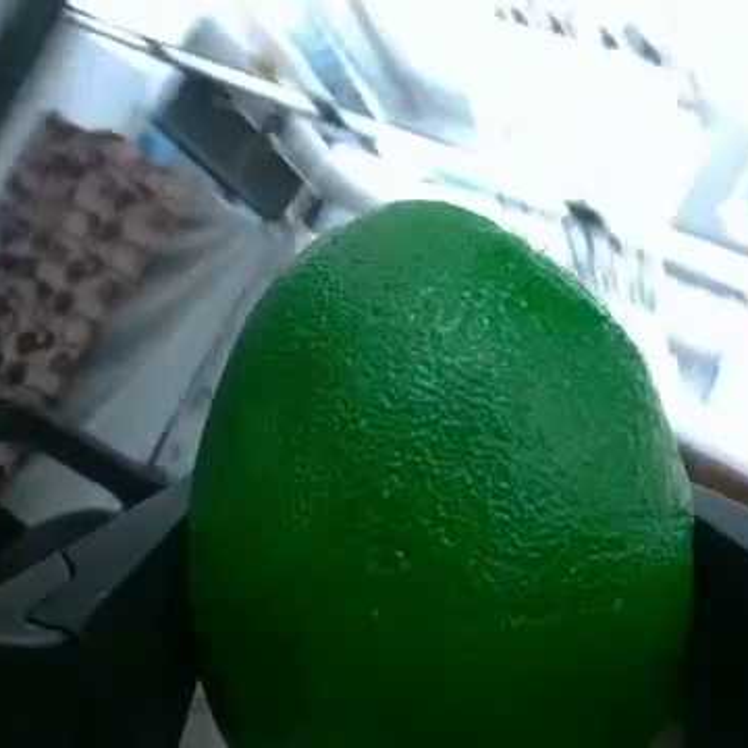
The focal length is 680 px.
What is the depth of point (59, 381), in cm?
233.1
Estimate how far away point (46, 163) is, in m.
2.571
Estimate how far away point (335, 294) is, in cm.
8.0
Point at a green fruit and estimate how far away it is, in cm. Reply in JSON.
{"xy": [439, 522], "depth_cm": 7.0}
